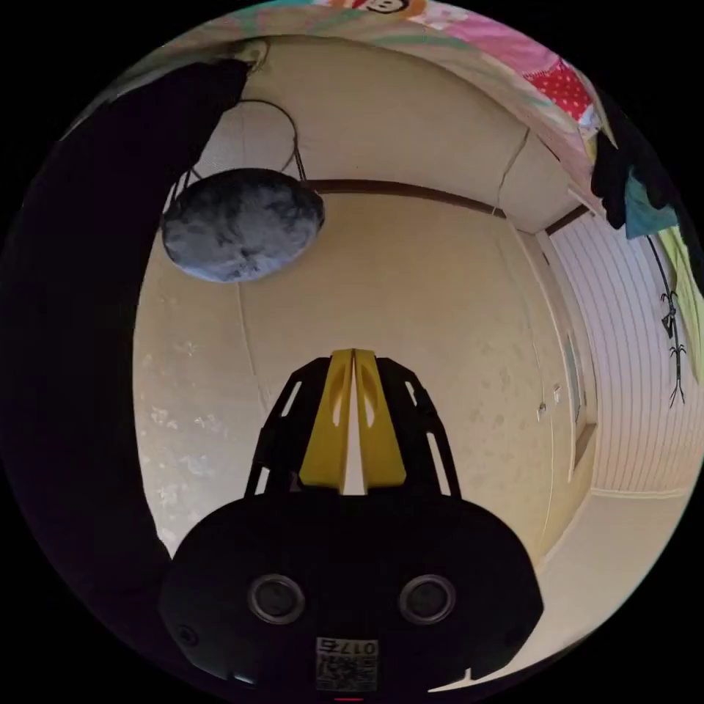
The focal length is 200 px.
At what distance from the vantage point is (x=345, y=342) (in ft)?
1.026
